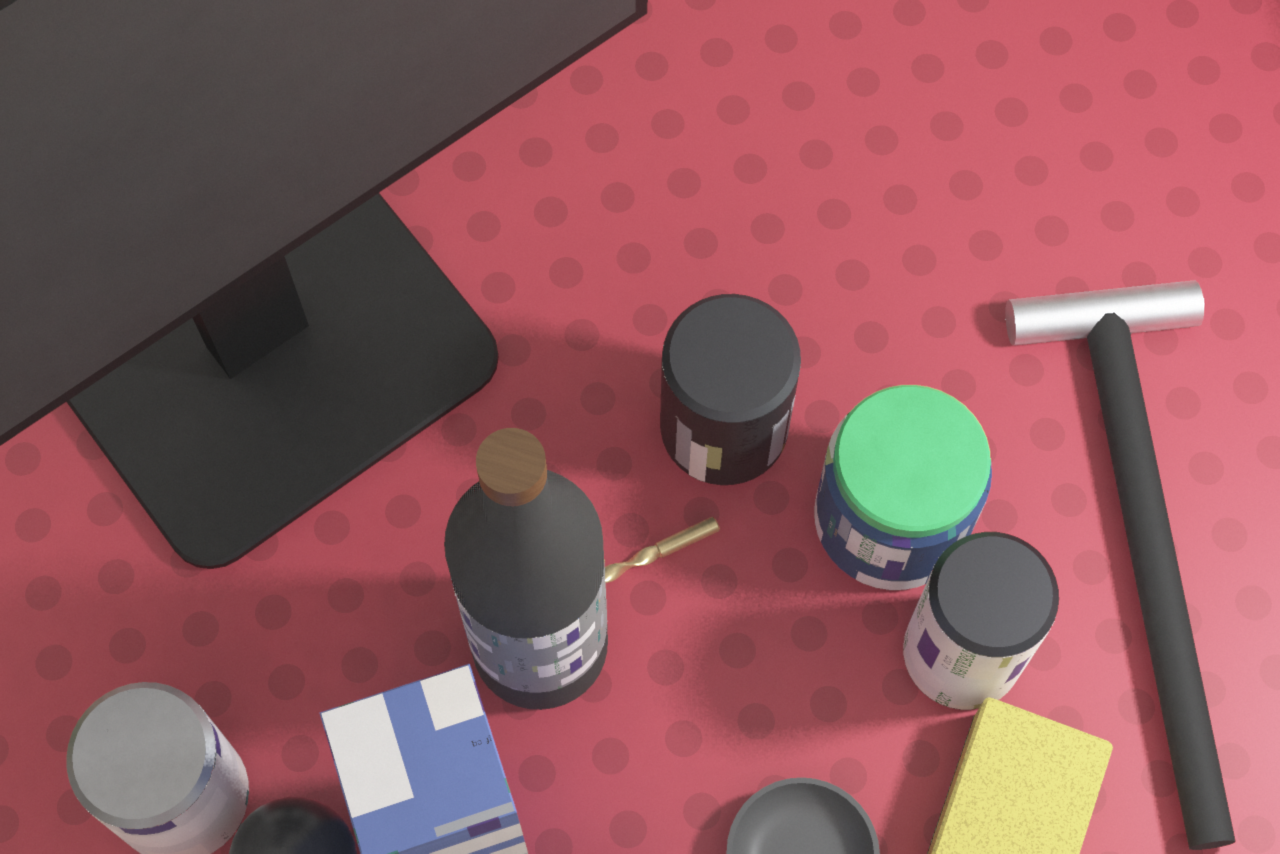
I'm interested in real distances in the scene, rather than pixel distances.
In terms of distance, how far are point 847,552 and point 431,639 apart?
0.24 meters

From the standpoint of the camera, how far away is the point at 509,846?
105.9 cm

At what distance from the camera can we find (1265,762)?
1205 mm

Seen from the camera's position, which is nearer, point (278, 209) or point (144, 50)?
point (144, 50)

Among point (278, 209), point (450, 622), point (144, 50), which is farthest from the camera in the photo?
point (450, 622)

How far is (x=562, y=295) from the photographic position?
4.272 ft

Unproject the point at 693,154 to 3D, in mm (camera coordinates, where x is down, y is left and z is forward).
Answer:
(-165, -32, 1335)

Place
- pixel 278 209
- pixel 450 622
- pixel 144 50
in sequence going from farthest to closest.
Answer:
pixel 450 622
pixel 278 209
pixel 144 50

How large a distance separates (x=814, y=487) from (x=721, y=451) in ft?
0.27

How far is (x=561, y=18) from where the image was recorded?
116.2 cm

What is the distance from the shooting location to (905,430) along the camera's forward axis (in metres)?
1.16

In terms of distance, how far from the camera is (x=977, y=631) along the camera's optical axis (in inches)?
43.48

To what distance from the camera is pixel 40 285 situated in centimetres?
103.4

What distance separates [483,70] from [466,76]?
12mm

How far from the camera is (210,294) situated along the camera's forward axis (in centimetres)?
115.1

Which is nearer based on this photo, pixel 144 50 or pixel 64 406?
pixel 144 50

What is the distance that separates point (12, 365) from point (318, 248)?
0.868 feet

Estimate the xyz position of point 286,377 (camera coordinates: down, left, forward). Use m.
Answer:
(-0.029, 0.204, 1.273)

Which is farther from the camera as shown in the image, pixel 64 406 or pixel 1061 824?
pixel 64 406

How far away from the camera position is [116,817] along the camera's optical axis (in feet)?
3.56

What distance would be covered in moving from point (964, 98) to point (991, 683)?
387 mm

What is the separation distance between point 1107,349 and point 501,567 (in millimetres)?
429

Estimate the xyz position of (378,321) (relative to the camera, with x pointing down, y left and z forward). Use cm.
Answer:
(-6.1, 15.2, 128.5)
